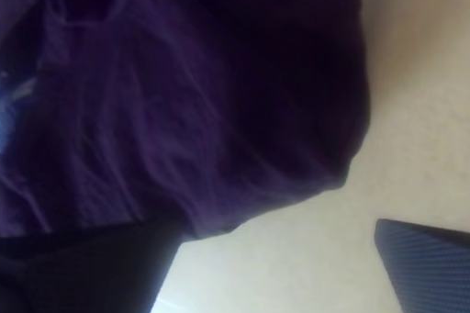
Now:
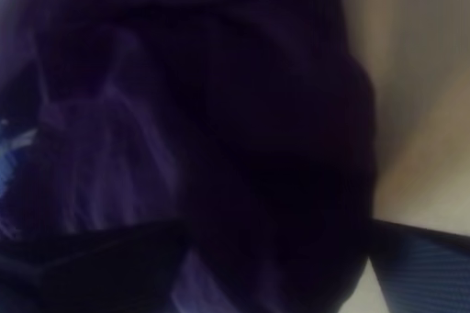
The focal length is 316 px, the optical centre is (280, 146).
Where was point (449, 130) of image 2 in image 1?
[424, 17]
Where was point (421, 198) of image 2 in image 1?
[408, 78]
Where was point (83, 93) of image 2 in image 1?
[95, 13]
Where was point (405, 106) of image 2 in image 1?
out of view
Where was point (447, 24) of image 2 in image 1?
out of view
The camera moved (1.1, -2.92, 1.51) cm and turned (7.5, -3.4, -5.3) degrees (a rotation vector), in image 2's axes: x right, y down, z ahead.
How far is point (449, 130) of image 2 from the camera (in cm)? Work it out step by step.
Same point in image 1: (424, 17)
Lens distortion: too large to triangulate
Depth by eye ≈ 11.1 cm
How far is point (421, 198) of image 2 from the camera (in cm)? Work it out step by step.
Same point in image 1: (408, 78)
Lens distortion: too large to triangulate
Depth by eye ≈ 11.8 cm
